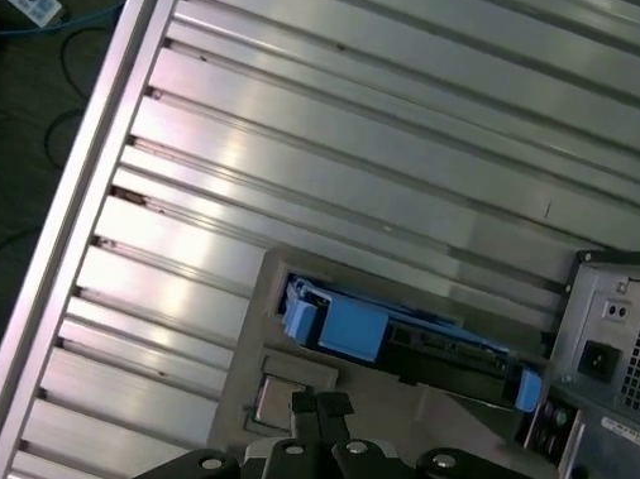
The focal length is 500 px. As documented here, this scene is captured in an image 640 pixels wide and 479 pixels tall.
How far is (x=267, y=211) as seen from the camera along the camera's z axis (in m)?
0.379

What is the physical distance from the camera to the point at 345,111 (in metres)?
0.385

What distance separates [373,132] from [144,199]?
0.182 meters

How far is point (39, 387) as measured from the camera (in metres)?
0.363

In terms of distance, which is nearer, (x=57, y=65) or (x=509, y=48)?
(x=509, y=48)

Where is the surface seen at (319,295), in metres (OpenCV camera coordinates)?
(-0.001, 0.026, 0.236)

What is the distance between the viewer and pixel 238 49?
378 millimetres

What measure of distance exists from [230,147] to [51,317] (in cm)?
18.4

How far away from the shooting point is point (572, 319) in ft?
1.271

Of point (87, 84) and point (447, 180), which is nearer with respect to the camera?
point (447, 180)

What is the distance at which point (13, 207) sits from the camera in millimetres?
1131

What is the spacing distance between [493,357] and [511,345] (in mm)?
169

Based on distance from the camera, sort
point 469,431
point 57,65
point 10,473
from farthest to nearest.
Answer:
point 57,65 → point 10,473 → point 469,431

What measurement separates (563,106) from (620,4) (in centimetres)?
9.7

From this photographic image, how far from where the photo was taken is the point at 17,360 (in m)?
0.358

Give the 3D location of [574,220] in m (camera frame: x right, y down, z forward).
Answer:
(0.197, -0.015, 0.402)

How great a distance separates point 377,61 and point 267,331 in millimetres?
223

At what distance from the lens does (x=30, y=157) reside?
3.729 ft

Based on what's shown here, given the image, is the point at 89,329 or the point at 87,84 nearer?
the point at 89,329

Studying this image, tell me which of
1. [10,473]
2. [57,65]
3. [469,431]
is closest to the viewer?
[469,431]

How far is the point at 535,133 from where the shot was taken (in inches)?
15.74

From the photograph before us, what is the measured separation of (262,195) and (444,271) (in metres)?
0.150

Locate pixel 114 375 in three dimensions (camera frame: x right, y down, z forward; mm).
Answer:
(-153, 102, 366)
